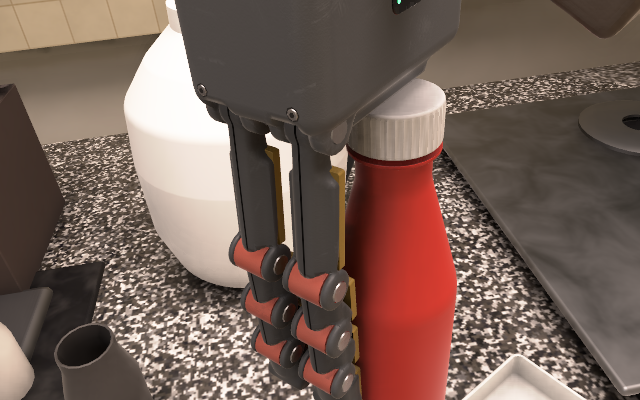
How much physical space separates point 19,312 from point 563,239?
587 millimetres

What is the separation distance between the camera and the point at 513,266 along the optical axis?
23.44 inches

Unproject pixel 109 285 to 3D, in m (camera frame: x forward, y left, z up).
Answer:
(0.618, 0.242, -0.098)

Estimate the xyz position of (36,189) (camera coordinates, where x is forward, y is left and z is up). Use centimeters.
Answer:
(67.7, 35.7, 1.3)

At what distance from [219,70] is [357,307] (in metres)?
0.11

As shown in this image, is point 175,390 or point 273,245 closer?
point 273,245

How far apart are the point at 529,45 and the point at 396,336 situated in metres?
1.85

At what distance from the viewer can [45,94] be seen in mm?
1654

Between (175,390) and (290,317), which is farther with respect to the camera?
(175,390)

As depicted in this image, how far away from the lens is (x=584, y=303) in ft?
1.65

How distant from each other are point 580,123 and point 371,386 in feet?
2.17

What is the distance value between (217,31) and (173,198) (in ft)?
1.25

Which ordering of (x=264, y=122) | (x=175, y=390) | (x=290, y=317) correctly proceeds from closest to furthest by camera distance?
(x=264, y=122) < (x=290, y=317) < (x=175, y=390)

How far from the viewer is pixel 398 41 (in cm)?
15.9

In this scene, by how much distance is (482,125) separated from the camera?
0.80 metres

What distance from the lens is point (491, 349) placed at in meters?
0.51

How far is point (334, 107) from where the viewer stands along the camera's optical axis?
0.462ft

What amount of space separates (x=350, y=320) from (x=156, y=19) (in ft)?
4.49

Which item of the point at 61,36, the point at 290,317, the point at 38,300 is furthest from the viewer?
the point at 61,36

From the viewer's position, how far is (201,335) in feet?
1.80

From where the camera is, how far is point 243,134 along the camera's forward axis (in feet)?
0.55

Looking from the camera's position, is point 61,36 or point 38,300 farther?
point 61,36

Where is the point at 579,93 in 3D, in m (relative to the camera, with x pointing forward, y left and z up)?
(0.928, -0.448, 0.184)
